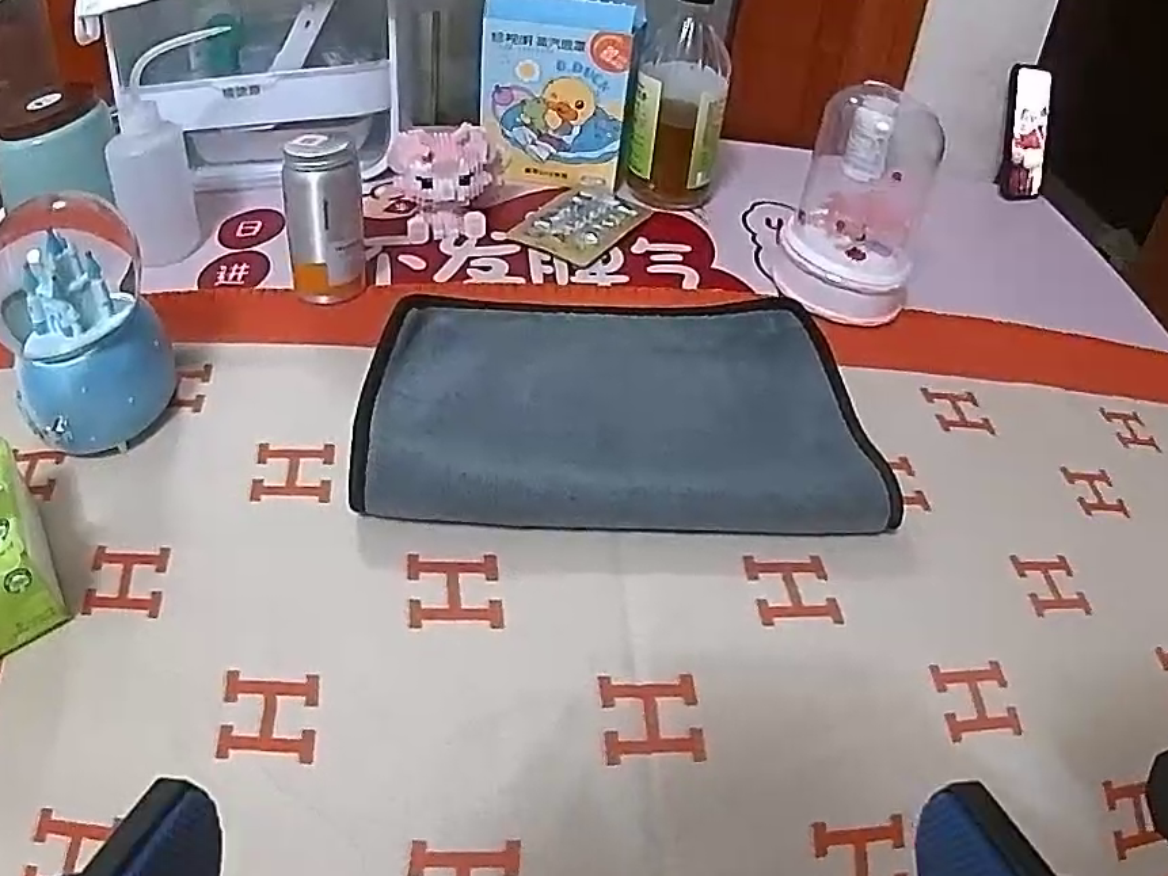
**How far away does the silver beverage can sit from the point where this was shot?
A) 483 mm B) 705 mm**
A

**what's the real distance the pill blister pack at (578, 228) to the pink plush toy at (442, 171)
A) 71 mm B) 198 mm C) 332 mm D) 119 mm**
D

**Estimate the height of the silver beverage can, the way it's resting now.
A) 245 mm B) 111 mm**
B

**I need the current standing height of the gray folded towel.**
30 mm

